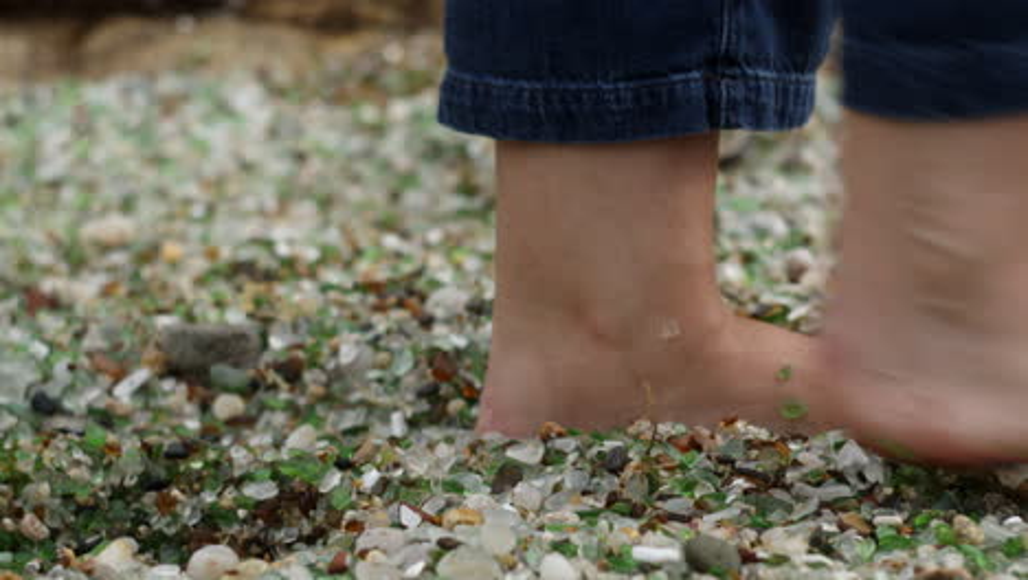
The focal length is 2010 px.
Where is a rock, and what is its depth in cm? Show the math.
Location: (209, 348)
Edges: (159, 348), (260, 346)
Size in the image = √((260 - 159)² + (348 - 346)²) = 101 px
Physical size ≈ 4.8 cm
Distance = focal length × physical size / size in the image = 2010 × 4.8 / 101 = 95.5 cm
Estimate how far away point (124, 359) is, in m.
0.976
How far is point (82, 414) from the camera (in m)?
0.917
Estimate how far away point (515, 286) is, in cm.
81.7
